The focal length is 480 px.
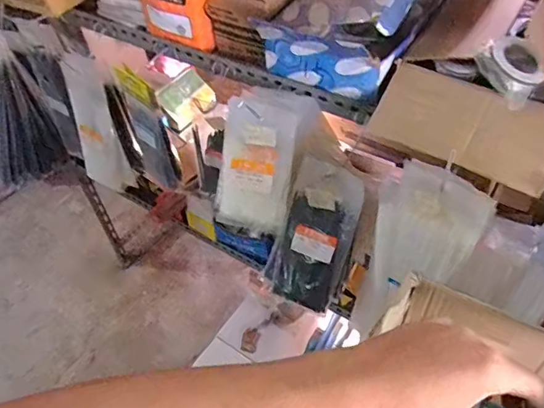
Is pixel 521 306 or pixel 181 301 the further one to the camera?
pixel 181 301

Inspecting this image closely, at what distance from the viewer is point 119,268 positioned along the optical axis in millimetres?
1811

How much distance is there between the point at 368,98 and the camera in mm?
621

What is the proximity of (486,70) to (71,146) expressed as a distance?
3.136 feet

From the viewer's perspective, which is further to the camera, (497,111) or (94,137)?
(94,137)

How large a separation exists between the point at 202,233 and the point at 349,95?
0.635 meters

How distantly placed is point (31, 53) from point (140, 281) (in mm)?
1048

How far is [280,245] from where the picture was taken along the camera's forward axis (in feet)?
2.269

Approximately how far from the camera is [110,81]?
2.770 feet

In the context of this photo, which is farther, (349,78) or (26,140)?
(26,140)

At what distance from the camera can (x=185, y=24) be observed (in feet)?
2.428

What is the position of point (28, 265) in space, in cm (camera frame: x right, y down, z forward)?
(-91.0, 22.9, 177.9)

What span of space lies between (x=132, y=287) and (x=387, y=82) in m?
1.452

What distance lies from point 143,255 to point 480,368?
64.66 inches

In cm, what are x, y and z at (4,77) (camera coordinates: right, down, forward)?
(-60.7, -28.6, 108.0)

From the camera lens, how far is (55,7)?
0.907 metres

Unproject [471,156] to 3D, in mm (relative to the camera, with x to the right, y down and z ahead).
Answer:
(226, -53, 540)

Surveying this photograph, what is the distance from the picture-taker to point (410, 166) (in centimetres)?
55.5

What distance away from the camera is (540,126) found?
52.2cm

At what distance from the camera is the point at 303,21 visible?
25.36 inches

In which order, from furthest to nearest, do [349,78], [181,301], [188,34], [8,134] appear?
[181,301], [8,134], [188,34], [349,78]

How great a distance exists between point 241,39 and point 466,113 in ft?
1.223

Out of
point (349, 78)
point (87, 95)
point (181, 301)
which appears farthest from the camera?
point (181, 301)
